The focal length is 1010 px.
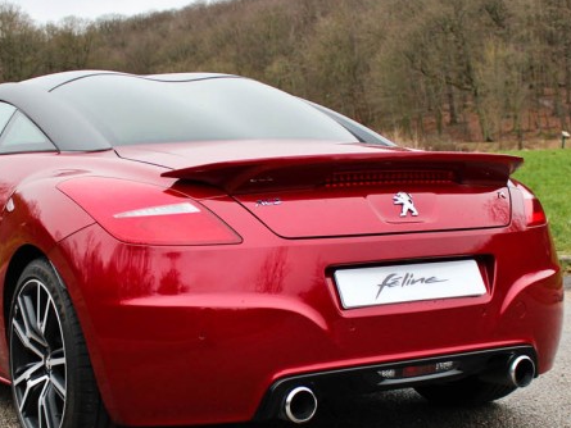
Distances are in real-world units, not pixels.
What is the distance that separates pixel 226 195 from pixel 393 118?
68.0 metres

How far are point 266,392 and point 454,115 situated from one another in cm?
7297

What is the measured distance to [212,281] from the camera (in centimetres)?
292

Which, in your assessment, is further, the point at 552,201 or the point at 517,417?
the point at 552,201

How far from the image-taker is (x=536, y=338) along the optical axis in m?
3.46

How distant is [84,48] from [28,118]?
74.7 m

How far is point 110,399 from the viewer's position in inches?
120

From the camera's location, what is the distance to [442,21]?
72.4 metres

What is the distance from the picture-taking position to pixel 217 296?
291cm

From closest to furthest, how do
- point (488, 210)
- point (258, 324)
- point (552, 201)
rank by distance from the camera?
point (258, 324), point (488, 210), point (552, 201)

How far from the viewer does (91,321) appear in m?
3.05

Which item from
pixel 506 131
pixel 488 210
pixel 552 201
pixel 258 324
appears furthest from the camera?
pixel 506 131

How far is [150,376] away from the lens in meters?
2.97

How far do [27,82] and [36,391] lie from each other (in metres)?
1.58

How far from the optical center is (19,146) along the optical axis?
4025 mm

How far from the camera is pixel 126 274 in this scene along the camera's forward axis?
2.97 meters

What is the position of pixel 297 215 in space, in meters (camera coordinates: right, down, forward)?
(0.03, 0.01, 3.04)

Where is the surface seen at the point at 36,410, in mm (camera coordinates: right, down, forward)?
(-885, 701, 3503)

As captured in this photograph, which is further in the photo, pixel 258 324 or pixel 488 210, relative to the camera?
pixel 488 210

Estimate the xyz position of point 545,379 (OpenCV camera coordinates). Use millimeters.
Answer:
(1196, 767, 4694)

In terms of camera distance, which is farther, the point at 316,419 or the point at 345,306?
the point at 316,419

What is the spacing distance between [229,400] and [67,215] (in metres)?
0.81

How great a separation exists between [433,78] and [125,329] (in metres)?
69.9
